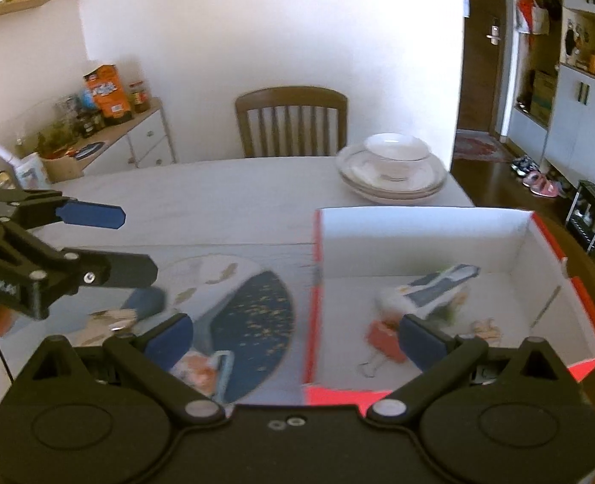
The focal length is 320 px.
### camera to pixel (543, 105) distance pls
The camera is 182.4 cm from pixel (543, 105).

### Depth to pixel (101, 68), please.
Somewhere near 94.1 cm.

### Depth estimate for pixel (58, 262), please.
It's about 11.8 cm away.

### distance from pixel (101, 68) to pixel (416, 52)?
They're about 125.3 cm apart.

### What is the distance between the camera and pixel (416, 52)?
Depth: 104.0 cm.

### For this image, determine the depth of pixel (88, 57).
108.1 cm from the camera.

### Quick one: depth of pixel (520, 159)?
Somewhere near 211.2 cm.

